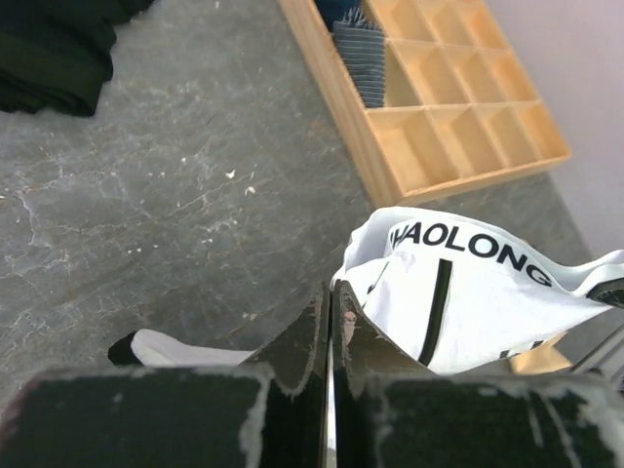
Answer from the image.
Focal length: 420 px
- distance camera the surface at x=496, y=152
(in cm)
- 58.5 centimeters
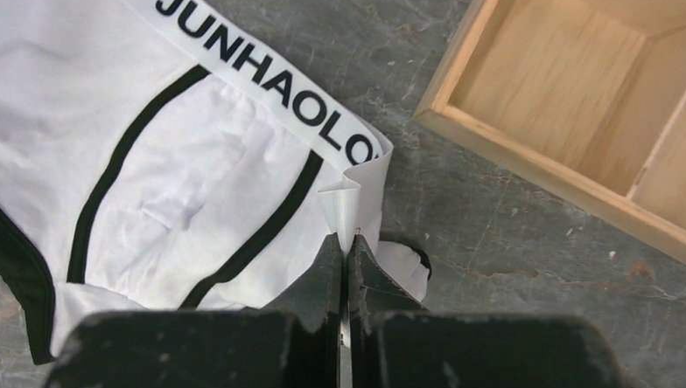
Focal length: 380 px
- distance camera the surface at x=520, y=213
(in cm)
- 23.7 centimeters
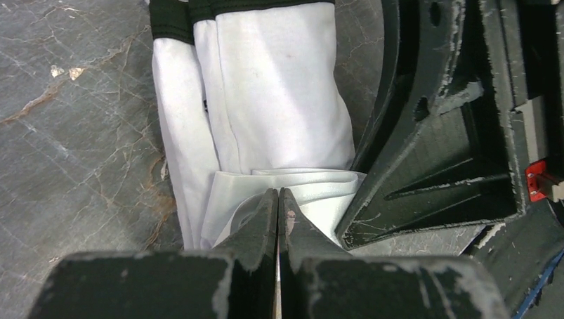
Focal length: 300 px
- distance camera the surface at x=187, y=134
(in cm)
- 13.6 centimeters
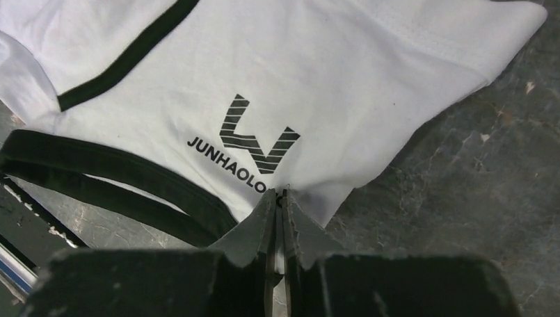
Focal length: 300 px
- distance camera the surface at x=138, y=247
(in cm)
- 18.7 centimeters
